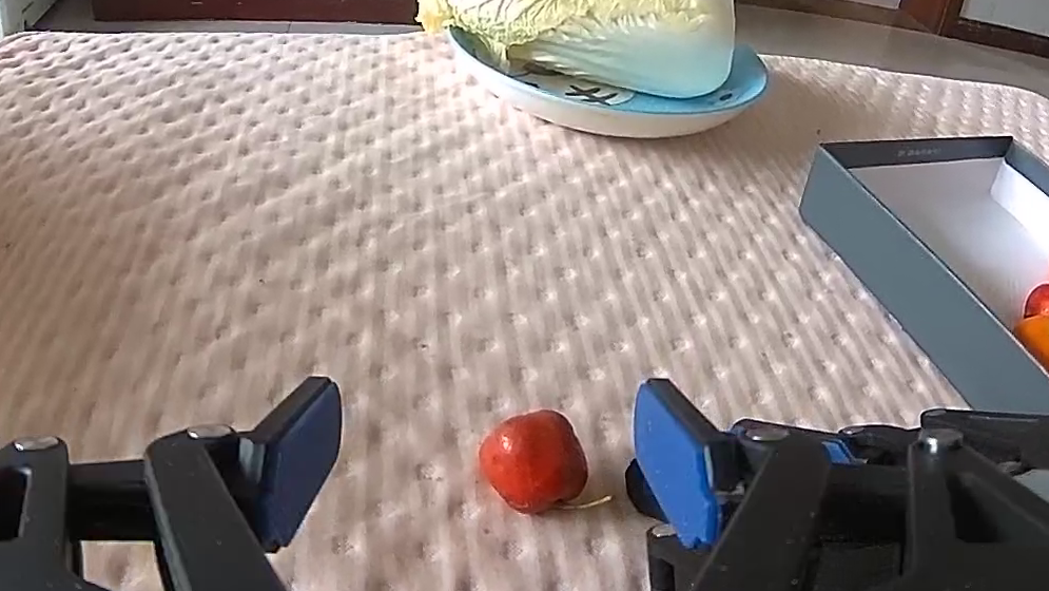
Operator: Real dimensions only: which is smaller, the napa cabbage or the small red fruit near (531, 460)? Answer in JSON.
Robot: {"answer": "small red fruit"}
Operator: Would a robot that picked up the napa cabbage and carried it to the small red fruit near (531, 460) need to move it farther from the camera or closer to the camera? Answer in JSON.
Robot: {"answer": "closer"}
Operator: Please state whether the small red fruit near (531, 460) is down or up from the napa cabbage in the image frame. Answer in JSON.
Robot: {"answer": "down"}
